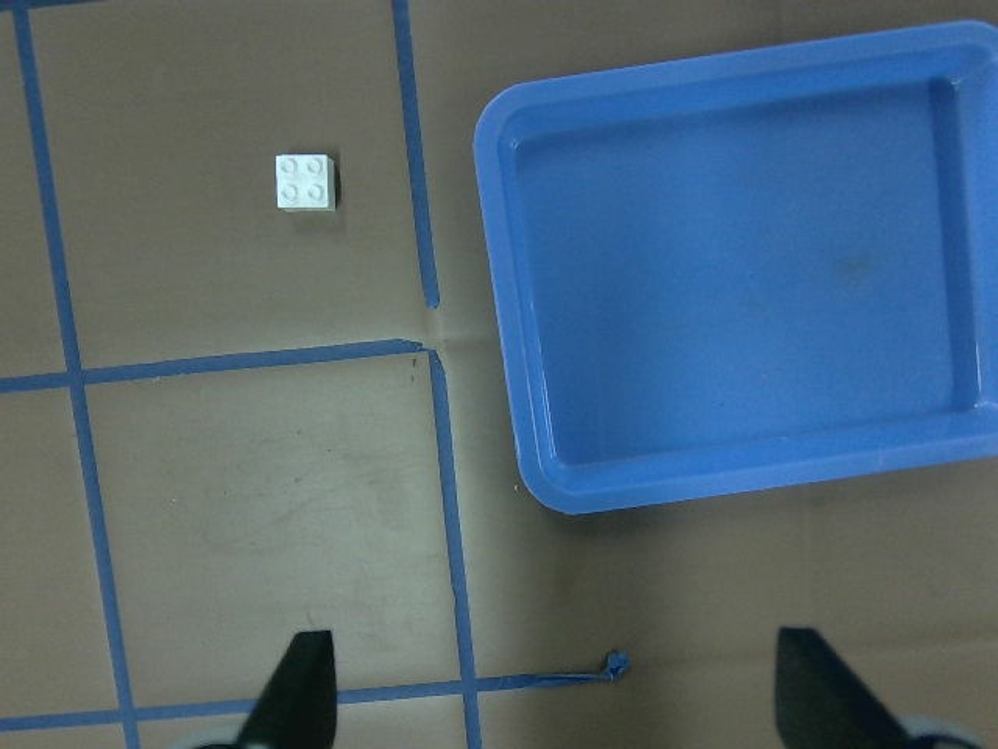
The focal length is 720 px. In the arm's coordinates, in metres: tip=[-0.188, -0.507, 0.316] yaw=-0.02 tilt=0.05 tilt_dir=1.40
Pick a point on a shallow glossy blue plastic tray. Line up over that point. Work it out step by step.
Shallow glossy blue plastic tray: pixel (743, 242)
Going straight down, the gripper lands at: (523, 438)
Error right in the picture ≈ 0.146 m
Error up in the picture ≈ 0.121 m
Picture right, in the arm's axes = (cos(yaw), sin(yaw)) = (cos(-0.02), sin(-0.02)) = (1.000, -0.020)
Picture up, in the arm's axes = (-sin(yaw), cos(yaw)) = (0.020, 1.000)
Move = error right · picture right + error up · picture up = 0.146 · (1.000, -0.020) + 0.121 · (0.020, 1.000) = (0.148, 0.118) m
Target = tip + move = (-0.188, -0.507) + (0.148, 0.118) = (-0.040, -0.389) m
Length of the move = √(0.148² + 0.118²) = 0.189 m
Lined up before moving (within 0.02 m)? 0.189 ≥ 0.02, so no
